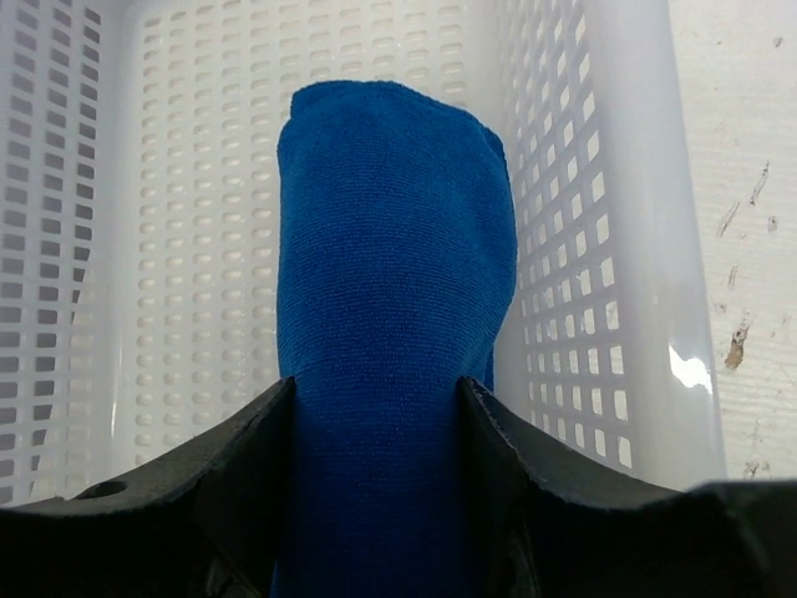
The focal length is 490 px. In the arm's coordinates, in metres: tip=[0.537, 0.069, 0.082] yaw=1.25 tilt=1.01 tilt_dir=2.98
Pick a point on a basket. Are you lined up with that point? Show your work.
Basket: pixel (623, 248)
Spot straight below the gripper: (379, 383)
Offset right in the image ≈ 0.082 m
Offset up in the image ≈ 0.051 m
Image right, in the arm's axes = (cos(yaw), sin(yaw)) = (cos(1.25), sin(1.25)) = (0.315, 0.949)
Image up, in the arm's axes = (-sin(yaw), cos(yaw)) = (-0.949, 0.315)
Move = offset right × image right + offset up × image up = 0.082 × (0.315, 0.949) + 0.051 × (-0.949, 0.315) = (-0.023, 0.094) m
New position = tip + move = (0.537, 0.069) + (-0.023, 0.094) = (0.514, 0.163) m
Distance to move = √((-0.023)² + 0.094²) = 0.097 m
Lined up (within 0.02 m)? 0.097 ≥ 0.02, so no
